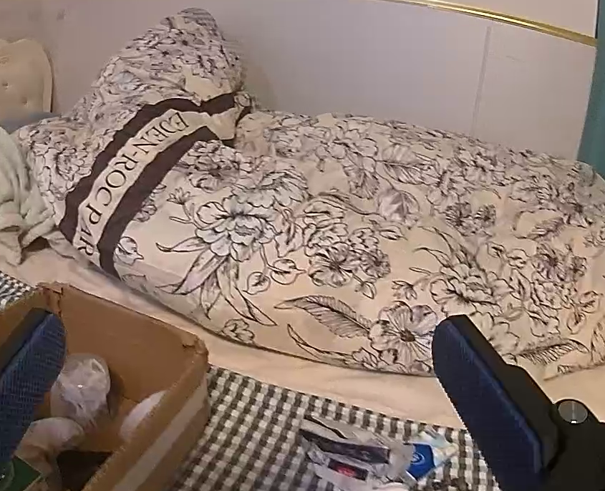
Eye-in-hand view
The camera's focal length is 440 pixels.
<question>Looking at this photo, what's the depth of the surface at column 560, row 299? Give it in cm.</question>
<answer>61.5 cm or so.</answer>
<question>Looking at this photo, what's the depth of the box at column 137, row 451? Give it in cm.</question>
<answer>31.4 cm or so.</answer>
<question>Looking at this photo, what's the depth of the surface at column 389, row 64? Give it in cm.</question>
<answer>116.0 cm or so.</answer>
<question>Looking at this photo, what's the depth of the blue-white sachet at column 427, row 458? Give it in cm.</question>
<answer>46.4 cm or so.</answer>
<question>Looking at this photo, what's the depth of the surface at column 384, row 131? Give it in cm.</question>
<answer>84.3 cm or so.</answer>
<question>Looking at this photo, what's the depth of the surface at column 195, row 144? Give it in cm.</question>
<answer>72.6 cm or so.</answer>
